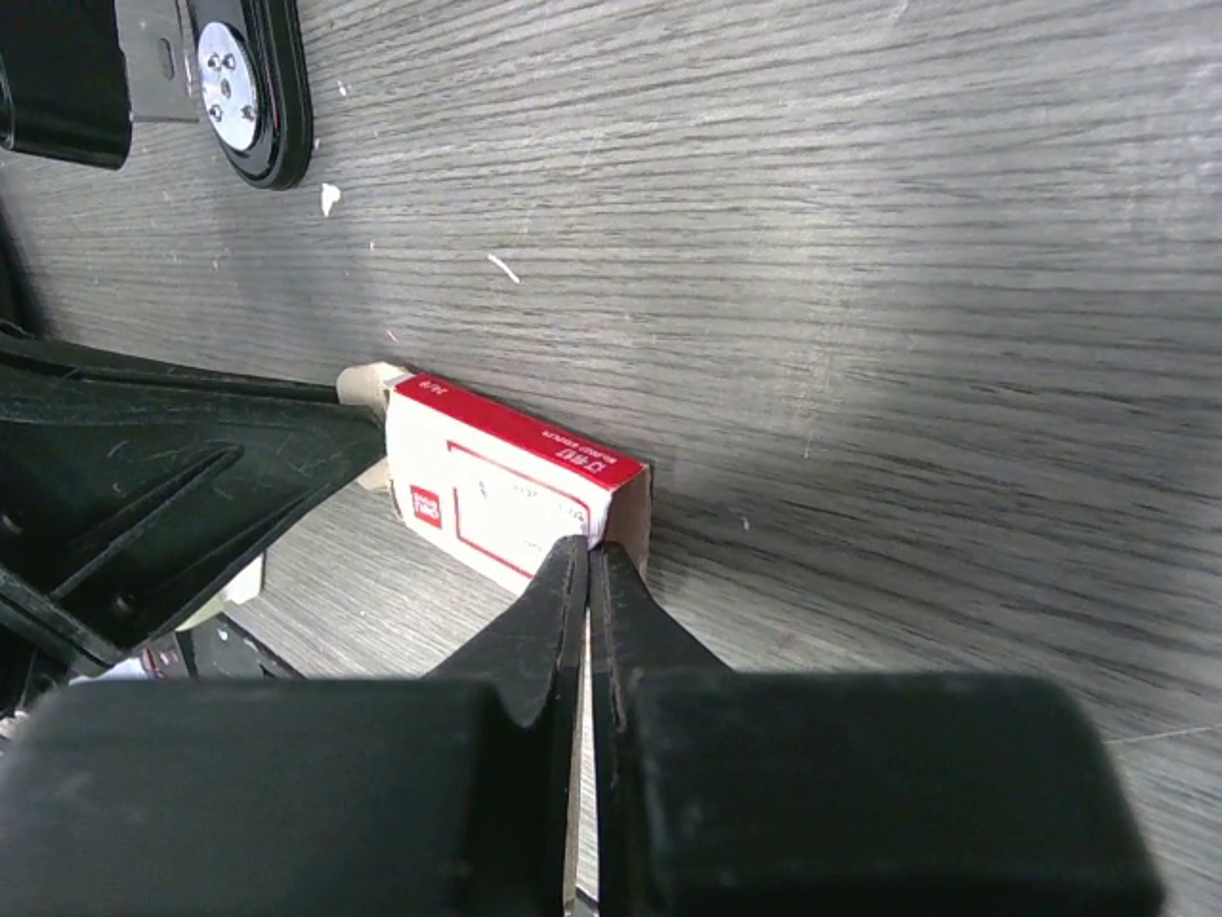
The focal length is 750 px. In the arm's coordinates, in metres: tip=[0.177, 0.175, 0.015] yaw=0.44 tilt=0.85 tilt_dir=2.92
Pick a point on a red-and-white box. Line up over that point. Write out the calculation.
Red-and-white box: at (489, 482)
Going straight down, the gripper lands at: (617, 541)
Gap right in the picture ~ -0.025 m
Gap up in the picture ~ 0.011 m
Picture right, in the arm's axes = (cos(yaw), sin(yaw)) = (cos(0.44), sin(0.44)) = (0.905, 0.426)
Picture up, in the arm's axes = (-sin(yaw), cos(yaw)) = (-0.426, 0.905)
Move = gap right * picture right + gap up * picture up = -0.025 * (0.905, 0.426) + 0.011 * (-0.426, 0.905) = (-0.027, -0.001) m
Target = tip + move = (0.177, 0.175) + (-0.027, -0.001) = (0.150, 0.174) m
Length of the move = sqrt((-0.027)**2 + (-0.001)**2) = 0.027 m
Lined up to begin with (within 0.02 m)? 0.027 >= 0.02, so no
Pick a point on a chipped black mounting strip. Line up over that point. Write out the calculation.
Chipped black mounting strip: at (273, 163)
Going straight down, the gripper lands at: (617, 541)
Gap right in the picture ~ -0.104 m
Gap up in the picture ~ 0.073 m
Picture right, in the arm's axes = (cos(yaw), sin(yaw)) = (cos(0.44), sin(0.44)) = (0.905, 0.426)
Picture up, in the arm's axes = (-sin(yaw), cos(yaw)) = (-0.426, 0.905)
Move = gap right * picture right + gap up * picture up = -0.104 * (0.905, 0.426) + 0.073 * (-0.426, 0.905) = (-0.125, 0.022) m
Target = tip + move = (0.177, 0.175) + (-0.125, 0.022) = (0.052, 0.197) m
Length of the move = sqrt((-0.125)**2 + 0.022**2) = 0.127 m
Lined up to begin with (within 0.02 m)? 0.127 >= 0.02, so no
